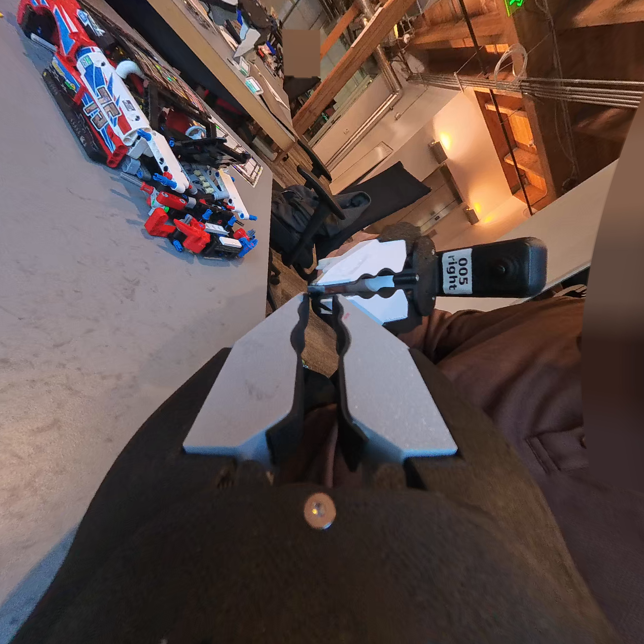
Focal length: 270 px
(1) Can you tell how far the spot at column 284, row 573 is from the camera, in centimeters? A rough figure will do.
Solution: 4cm
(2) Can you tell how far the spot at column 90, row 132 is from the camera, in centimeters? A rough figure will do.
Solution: 23cm
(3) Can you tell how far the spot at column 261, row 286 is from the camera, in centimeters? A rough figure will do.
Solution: 31cm
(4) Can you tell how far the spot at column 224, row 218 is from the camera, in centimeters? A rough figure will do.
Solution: 27cm
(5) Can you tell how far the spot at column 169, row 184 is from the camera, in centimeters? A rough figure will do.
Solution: 21cm
